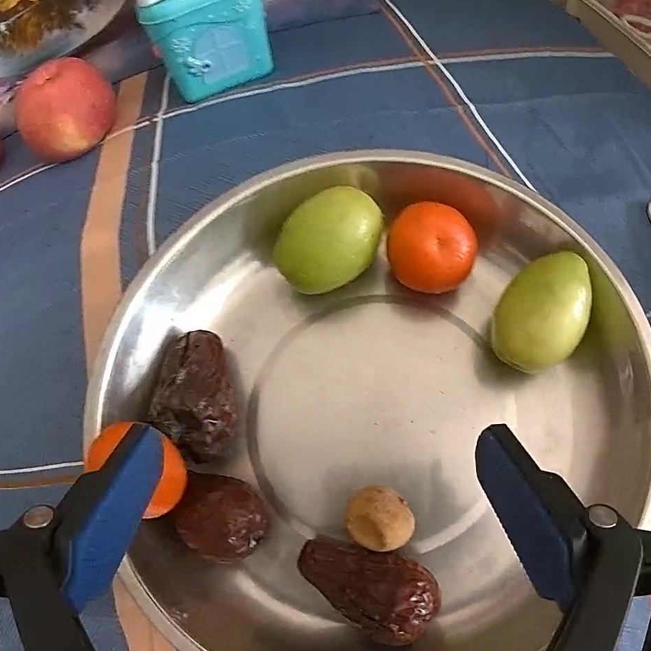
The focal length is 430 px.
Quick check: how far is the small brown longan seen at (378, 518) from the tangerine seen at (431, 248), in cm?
10.4 cm.

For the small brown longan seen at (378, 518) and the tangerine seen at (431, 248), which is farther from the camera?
The tangerine.

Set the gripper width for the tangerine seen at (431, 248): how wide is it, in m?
0.038 m.

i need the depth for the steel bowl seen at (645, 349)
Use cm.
13.2 cm.

